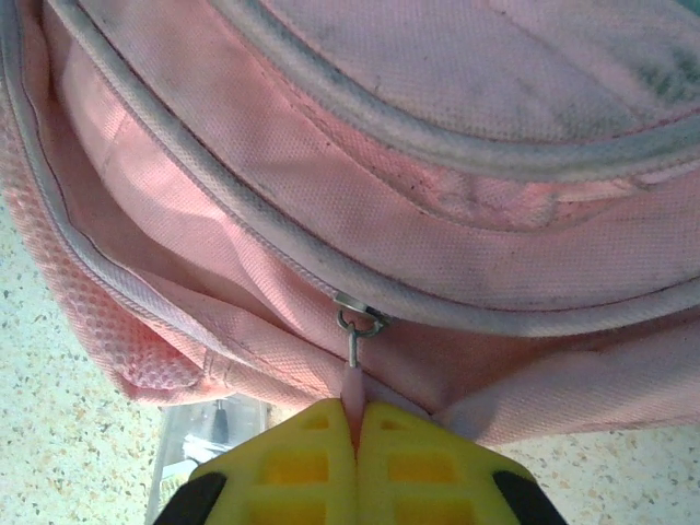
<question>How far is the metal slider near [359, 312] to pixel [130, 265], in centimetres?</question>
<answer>Roughly 6.9 cm.</answer>
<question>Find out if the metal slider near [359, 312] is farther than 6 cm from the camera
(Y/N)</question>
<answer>Y.</answer>
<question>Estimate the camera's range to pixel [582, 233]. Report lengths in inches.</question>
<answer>Roughly 3.5 in.</answer>
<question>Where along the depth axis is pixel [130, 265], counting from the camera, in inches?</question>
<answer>Roughly 4.7 in.</answer>
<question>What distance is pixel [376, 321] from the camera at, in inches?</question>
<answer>Roughly 3.7 in.</answer>
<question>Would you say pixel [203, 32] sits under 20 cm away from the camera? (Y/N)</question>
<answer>Y.</answer>
